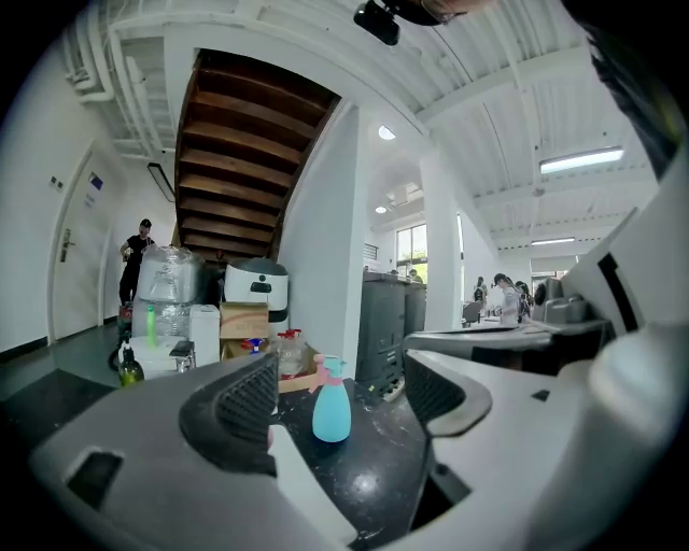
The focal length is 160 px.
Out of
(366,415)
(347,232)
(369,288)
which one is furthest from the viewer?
(369,288)

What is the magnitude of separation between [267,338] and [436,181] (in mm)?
1926

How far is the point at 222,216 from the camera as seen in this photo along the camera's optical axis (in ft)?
5.217

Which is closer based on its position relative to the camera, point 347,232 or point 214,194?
point 347,232

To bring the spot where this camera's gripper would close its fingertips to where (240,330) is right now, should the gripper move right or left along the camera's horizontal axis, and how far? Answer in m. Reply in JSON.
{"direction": "left", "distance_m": 0.648}

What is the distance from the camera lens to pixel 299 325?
1292 mm

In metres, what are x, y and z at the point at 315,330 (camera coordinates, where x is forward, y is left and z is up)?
(1.046, 0.197, -0.380)

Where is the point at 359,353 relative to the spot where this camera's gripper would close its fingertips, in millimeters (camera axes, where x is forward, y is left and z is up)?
(920, -85, -482)

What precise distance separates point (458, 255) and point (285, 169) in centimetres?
186.8

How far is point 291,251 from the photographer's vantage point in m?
1.787

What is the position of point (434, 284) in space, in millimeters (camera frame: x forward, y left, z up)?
(1259, -746, -85)

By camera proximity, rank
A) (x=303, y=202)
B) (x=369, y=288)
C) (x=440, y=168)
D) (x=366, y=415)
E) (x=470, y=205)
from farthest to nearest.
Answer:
(x=470, y=205)
(x=303, y=202)
(x=440, y=168)
(x=369, y=288)
(x=366, y=415)

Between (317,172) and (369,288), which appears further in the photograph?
(317,172)

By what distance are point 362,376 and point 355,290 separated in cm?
61.2

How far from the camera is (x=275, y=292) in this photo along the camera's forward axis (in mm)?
1233

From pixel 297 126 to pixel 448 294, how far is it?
77.09 inches

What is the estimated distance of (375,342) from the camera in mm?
1038

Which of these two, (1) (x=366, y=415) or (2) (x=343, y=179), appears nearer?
(1) (x=366, y=415)

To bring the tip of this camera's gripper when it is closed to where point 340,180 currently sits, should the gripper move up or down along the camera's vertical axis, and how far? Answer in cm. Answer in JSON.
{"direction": "up", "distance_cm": 70.7}

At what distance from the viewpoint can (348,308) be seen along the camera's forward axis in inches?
31.67

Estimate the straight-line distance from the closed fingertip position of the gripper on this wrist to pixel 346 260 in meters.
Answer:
0.750

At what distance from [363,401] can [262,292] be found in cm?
104.3

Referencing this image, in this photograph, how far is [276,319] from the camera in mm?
1222

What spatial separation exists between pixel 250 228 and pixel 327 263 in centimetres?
156.3

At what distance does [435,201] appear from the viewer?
4.294 ft

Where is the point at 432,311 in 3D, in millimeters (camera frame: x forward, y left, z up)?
(1243, -725, -310)

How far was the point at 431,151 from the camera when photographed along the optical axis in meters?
1.326
